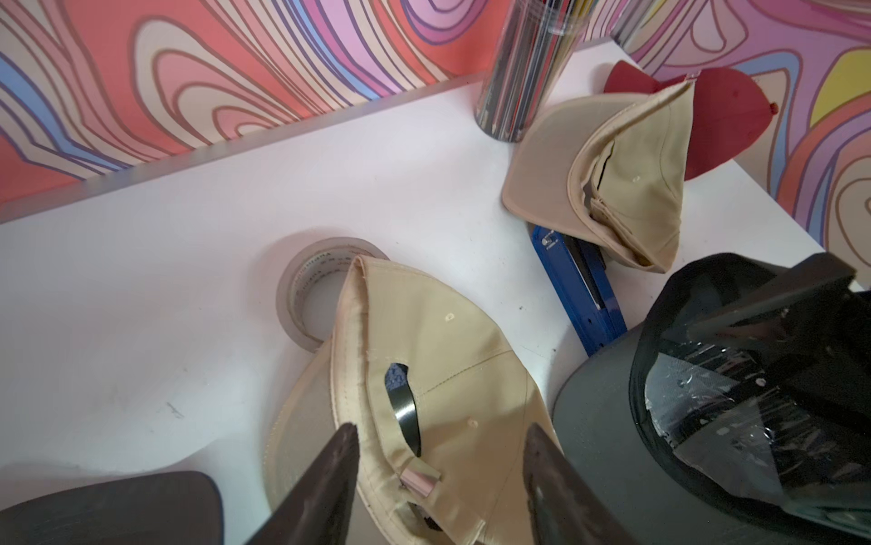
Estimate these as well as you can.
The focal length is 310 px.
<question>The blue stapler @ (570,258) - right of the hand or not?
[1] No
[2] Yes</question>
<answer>[2]</answer>
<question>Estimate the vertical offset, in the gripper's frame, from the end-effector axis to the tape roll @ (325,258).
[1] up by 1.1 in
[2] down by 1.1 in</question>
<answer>[2]</answer>
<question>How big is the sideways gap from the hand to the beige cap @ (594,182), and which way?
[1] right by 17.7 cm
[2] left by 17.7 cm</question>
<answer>[1]</answer>
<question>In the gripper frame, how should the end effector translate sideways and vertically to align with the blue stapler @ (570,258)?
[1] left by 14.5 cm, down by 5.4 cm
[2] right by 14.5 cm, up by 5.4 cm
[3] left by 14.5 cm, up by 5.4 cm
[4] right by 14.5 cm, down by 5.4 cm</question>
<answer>[4]</answer>
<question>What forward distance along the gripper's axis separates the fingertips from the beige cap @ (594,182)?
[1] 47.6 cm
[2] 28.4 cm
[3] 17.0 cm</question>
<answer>[2]</answer>
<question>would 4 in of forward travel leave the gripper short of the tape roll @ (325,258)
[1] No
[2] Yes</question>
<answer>[2]</answer>
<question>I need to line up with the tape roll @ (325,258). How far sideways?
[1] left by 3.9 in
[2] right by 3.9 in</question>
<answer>[1]</answer>
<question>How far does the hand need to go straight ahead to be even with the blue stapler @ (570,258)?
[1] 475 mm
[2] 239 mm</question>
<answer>[2]</answer>
